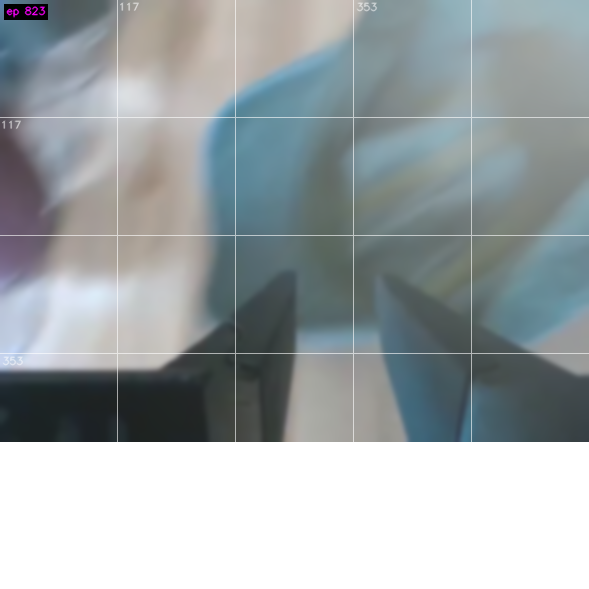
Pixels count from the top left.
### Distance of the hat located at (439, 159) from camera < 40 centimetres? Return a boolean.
true

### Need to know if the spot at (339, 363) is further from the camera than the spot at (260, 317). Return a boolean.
true

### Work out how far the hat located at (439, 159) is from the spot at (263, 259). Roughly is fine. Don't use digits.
twelve centimetres

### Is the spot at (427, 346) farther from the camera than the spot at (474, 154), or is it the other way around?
the spot at (474, 154)

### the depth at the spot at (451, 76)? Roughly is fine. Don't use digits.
twenty-three centimetres

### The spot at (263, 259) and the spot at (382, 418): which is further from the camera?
the spot at (263, 259)

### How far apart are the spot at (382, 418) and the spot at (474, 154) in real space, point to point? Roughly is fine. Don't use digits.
fifteen centimetres

